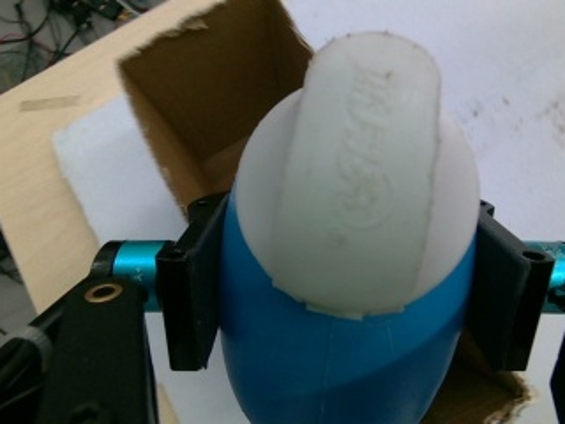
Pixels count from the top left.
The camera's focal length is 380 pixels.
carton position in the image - x=193, y=113
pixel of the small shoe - no small shoe in view
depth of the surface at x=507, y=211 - 32.5 cm
